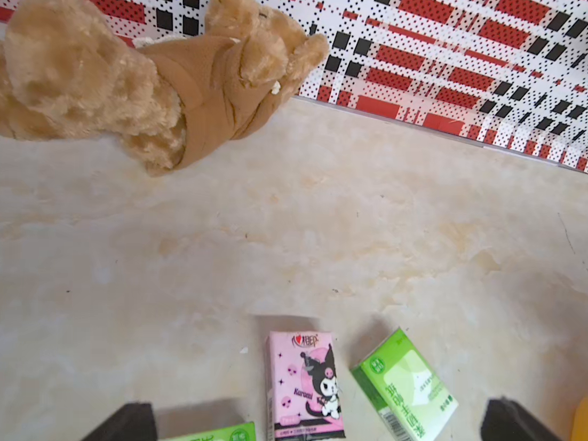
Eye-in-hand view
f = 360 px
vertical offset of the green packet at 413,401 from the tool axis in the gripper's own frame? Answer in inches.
The up/down move of the end effector in its own frame that lines it up with the green packet at 413,401 is 6.3 in down.

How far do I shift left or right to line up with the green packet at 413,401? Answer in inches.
Probably 3.0 in to the right.

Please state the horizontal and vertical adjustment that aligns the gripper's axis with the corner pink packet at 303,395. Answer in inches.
It's 0.4 in to the left and 5.4 in down.

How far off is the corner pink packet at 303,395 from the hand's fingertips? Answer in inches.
The corner pink packet at 303,395 is 7.0 in away.

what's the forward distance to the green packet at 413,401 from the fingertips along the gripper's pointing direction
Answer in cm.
Looks like 12.6 cm.

